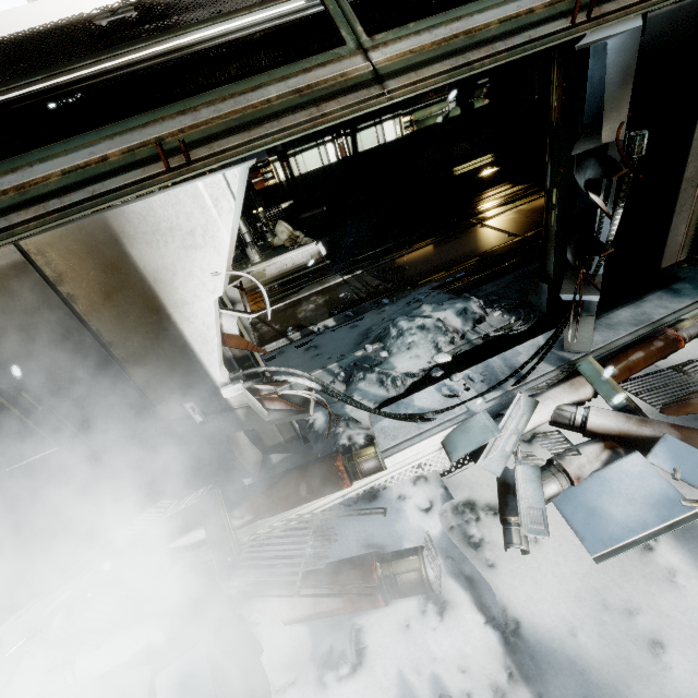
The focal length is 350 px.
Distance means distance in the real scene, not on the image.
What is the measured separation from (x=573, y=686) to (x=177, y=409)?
3.35 meters

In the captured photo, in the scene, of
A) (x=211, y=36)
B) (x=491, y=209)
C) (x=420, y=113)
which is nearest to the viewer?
(x=211, y=36)

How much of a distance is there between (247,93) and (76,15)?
2836 mm

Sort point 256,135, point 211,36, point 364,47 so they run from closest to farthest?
1. point 256,135
2. point 364,47
3. point 211,36

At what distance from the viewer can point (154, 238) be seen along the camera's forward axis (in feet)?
6.69

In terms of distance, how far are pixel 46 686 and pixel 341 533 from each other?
2.53 m

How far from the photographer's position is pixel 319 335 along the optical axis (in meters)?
6.32

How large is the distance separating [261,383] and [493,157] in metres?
11.0

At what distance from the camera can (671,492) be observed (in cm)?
256

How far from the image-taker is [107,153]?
2533mm

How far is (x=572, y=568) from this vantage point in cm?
264

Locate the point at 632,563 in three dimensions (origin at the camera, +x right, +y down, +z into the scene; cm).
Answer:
(207, 157, 255)

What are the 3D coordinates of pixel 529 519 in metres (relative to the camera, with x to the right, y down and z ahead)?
(1.39, 1.32, 2.69)

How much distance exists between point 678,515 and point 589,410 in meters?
0.96

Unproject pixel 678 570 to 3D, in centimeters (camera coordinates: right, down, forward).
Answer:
(230, 155, 243)

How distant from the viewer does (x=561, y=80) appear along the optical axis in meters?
3.08

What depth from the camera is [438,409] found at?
369 cm

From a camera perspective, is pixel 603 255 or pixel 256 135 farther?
pixel 603 255

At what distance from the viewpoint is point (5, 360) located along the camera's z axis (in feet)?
8.94

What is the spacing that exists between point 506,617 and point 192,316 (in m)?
3.09

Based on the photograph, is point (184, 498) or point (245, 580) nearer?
point (245, 580)

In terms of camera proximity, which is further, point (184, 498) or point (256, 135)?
point (184, 498)

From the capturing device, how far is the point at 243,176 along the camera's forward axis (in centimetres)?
190
